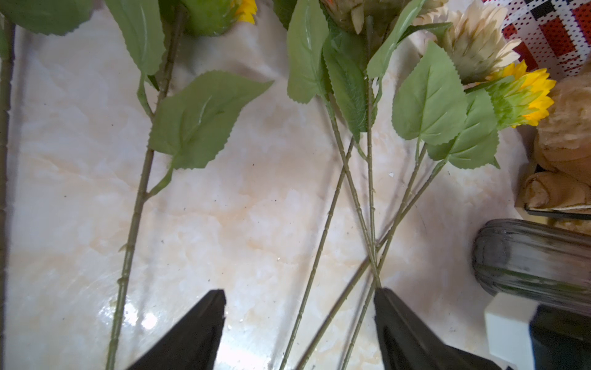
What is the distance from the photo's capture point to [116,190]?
147mm

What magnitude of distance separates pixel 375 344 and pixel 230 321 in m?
0.159

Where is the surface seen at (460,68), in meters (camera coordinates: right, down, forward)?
(0.177, -0.118, 0.227)

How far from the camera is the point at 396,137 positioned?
24.6 cm

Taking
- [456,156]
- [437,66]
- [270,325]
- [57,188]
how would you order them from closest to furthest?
1. [57,188]
2. [270,325]
3. [437,66]
4. [456,156]

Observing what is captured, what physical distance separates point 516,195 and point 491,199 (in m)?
0.069

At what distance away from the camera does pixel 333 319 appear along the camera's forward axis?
0.676 feet

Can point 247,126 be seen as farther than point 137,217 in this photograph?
Yes

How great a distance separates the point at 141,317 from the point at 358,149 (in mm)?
222

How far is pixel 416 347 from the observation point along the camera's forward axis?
6.5cm

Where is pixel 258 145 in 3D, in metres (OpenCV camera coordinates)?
(-0.036, -0.031, 0.185)

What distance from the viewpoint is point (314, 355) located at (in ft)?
0.646

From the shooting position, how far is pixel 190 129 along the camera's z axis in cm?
14.2

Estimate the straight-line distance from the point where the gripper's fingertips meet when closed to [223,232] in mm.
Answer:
99

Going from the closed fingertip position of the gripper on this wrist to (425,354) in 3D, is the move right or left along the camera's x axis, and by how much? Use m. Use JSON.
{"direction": "right", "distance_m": 0.037}

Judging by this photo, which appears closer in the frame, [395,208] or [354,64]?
[354,64]

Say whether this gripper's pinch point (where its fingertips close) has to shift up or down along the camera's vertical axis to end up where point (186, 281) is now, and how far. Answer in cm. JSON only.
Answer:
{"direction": "down", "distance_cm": 2.1}

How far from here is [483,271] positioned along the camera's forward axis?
0.269m

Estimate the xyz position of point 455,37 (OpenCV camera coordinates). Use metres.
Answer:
(0.165, -0.143, 0.218)

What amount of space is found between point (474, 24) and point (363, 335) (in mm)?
315

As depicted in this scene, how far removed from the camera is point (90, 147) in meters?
0.142

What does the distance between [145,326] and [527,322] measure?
24.6 cm

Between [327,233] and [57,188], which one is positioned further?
[327,233]

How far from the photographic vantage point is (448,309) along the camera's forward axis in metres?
0.267

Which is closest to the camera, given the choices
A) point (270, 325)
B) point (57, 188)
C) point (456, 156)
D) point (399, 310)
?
point (399, 310)

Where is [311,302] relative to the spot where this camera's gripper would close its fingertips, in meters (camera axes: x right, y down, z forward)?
(0.012, 0.056, 0.103)

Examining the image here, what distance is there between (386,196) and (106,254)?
25.3 cm
